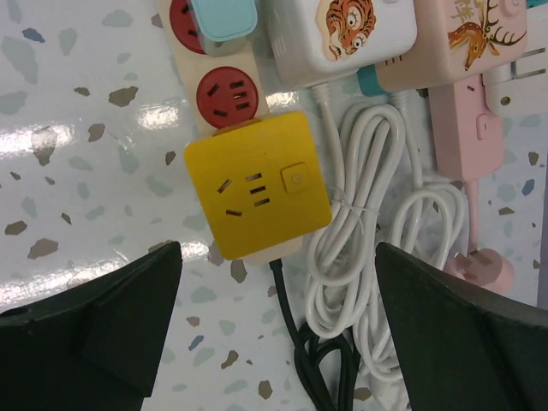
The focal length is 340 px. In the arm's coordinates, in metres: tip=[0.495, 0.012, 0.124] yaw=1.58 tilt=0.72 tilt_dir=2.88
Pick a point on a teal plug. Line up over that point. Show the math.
Teal plug: at (370, 86)
Going straight down, the gripper lands at: (270, 241)
Error right in the picture ≈ 0.084 m
Error up in the picture ≈ 0.086 m
Picture right, in the arm's axes = (cos(yaw), sin(yaw)) = (cos(1.58), sin(1.58)) = (-0.009, 1.000)
Picture up, in the arm's axes = (-sin(yaw), cos(yaw)) = (-1.000, -0.009)
Move = error right * picture right + error up * picture up = 0.084 * (-0.009, 1.000) + 0.086 * (-1.000, -0.009) = (-0.087, 0.083) m
Target = tip + move = (0.495, 0.012) + (-0.087, 0.083) = (0.408, 0.095) m
Length of the move = sqrt((-0.087)^2 + 0.083^2) = 0.120 m
Lined up to begin with (within 0.02 m)? 0.120 >= 0.02, so no
